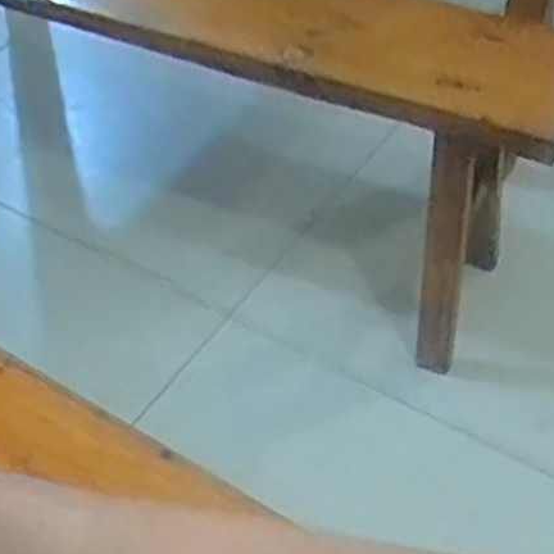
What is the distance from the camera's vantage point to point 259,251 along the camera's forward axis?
5.704 ft

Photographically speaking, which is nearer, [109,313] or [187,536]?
[187,536]

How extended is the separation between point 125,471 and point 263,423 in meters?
1.071

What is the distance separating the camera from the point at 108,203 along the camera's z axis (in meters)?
1.707

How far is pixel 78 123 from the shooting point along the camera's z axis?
1885 millimetres

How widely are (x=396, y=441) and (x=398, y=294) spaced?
1.104 ft

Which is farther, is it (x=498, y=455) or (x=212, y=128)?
(x=212, y=128)

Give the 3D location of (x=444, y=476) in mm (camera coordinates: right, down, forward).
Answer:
(243, 290, 1431)

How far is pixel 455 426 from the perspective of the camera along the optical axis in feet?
4.612

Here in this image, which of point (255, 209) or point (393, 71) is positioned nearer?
point (393, 71)

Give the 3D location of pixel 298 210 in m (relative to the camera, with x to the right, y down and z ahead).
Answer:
(0.036, -0.115, 1.726)

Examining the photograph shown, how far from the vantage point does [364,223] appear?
1686 millimetres

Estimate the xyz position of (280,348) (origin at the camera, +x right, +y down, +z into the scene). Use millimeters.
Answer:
(5, 107, 1472)

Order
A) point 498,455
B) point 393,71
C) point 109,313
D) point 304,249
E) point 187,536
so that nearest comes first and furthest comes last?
point 187,536, point 393,71, point 498,455, point 109,313, point 304,249

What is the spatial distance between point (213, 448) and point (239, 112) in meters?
0.719

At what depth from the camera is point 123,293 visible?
1533mm

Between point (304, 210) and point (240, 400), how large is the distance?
0.385 m

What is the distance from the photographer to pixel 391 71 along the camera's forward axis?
126.5cm

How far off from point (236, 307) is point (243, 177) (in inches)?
13.02

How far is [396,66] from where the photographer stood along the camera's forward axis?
1266mm

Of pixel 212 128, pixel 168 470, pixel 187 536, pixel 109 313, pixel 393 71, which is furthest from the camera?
pixel 212 128

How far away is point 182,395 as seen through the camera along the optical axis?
5.012 feet

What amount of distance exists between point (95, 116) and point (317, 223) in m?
0.516
